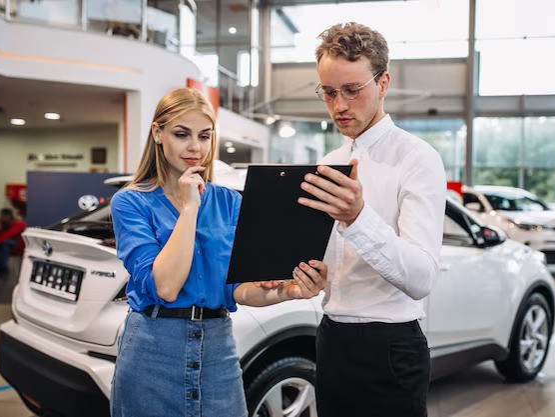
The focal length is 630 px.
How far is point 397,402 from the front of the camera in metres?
1.75

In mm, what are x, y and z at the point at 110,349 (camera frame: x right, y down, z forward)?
(-695, 585, 2631)

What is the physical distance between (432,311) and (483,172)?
16.4m

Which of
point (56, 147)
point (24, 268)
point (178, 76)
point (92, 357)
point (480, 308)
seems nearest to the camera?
point (92, 357)

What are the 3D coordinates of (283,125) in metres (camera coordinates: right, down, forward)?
(0.18, -2.33, 17.78)

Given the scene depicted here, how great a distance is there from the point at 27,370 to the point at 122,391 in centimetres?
135

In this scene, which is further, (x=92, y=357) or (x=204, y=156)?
(x=92, y=357)

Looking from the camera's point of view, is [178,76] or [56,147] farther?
[56,147]

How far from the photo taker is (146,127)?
33.7 ft

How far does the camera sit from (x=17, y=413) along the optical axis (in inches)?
154

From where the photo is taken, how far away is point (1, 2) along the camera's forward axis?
8.62 meters

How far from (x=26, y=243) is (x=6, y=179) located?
45.9ft

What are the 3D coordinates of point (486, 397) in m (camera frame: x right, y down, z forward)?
(1.44, 1.30, 4.33)

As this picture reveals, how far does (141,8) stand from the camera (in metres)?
9.84

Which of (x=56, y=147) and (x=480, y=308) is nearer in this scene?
(x=480, y=308)

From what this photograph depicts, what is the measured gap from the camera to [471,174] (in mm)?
18718

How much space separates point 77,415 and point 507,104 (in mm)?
18255

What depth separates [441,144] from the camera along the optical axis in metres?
19.1

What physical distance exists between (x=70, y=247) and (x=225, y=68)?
14323mm

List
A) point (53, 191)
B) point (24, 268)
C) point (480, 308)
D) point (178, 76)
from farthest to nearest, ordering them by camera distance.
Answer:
point (178, 76)
point (53, 191)
point (480, 308)
point (24, 268)

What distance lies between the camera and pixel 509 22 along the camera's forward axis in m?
18.7

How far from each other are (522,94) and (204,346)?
18.8m

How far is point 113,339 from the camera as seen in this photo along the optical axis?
2619mm
